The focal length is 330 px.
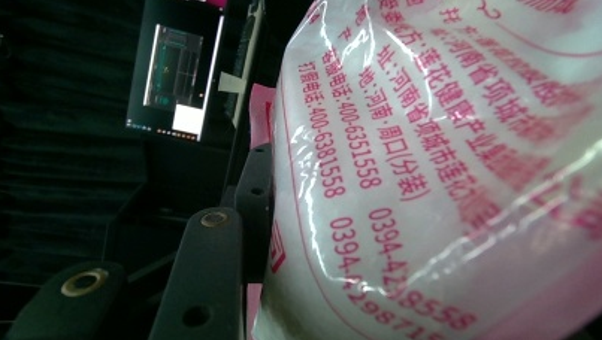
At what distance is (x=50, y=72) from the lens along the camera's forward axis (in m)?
2.06

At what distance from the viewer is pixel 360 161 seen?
0.251 ft

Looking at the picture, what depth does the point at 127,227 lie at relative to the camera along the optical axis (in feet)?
5.02

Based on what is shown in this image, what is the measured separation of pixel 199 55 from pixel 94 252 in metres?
1.58

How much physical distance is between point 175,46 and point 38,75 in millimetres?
958

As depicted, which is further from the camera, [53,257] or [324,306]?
[53,257]

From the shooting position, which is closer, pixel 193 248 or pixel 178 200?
pixel 193 248

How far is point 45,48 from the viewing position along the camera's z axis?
203.0 centimetres

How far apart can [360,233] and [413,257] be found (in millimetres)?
11

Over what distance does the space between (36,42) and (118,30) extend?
503mm

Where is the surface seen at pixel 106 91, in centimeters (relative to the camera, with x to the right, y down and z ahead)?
(-127.5, -51.6, 211.9)

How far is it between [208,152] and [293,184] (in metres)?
2.04

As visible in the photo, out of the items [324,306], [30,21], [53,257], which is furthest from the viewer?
[53,257]

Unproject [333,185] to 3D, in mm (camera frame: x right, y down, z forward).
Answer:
(8, 4, 76)

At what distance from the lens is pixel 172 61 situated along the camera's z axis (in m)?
1.91

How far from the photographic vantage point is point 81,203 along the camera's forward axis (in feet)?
7.31

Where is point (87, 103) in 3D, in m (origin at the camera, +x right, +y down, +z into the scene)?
(-1.403, -0.437, 2.118)

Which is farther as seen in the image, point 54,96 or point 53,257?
point 53,257

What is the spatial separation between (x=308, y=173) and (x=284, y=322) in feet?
0.12

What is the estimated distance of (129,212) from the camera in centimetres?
169.6

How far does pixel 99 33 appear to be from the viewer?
2.05 meters

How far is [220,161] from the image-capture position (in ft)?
6.74

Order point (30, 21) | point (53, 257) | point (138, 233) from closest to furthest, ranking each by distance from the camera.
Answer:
1. point (138, 233)
2. point (30, 21)
3. point (53, 257)
